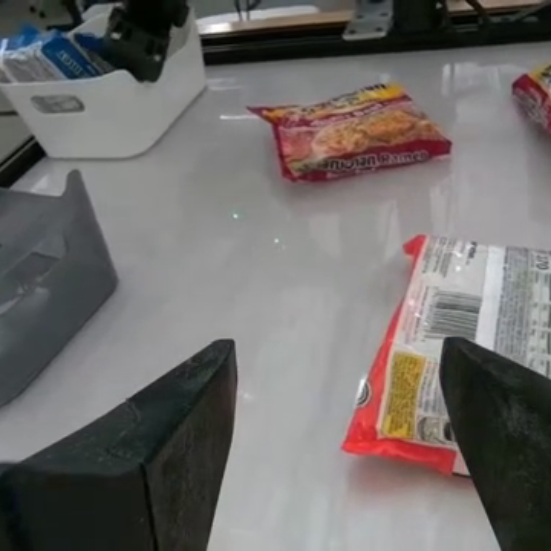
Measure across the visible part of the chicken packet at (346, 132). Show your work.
Real size ≈ 11.8 cm
Edge pixels: (277, 145), (427, 118)
Size in the image = sqrt((427 - 277)^2 + (145 - 118)^2) = 152 px
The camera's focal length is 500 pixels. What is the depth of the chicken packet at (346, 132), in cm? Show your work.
Depth = focal length * real size / size in the image = 500 * 11.8 / 152 = 38.8 cm
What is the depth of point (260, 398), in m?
0.257
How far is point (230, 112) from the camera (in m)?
0.522
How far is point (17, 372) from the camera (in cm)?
27.5
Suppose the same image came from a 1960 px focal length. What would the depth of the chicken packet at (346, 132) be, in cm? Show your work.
Depth = focal length * real size / size in the image = 1960 * 11.8 / 152 = 152.2 cm
